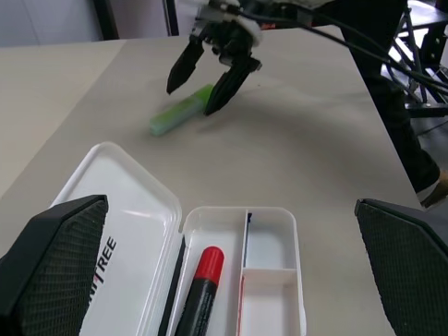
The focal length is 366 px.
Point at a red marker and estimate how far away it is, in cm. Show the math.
Location: (192, 322)
Edge pixels: (178, 324), (206, 332)
Span in pixels = √((206 − 178)² + (332 − 324)²) = 29 px
Actual span ≈ 1.8 cm
Distance = focal length × actual span / span in pixels = 366 × 1.8 / 29 = 22.7 cm
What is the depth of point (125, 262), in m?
0.237
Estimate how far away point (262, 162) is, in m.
0.380
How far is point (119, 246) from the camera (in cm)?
23.8
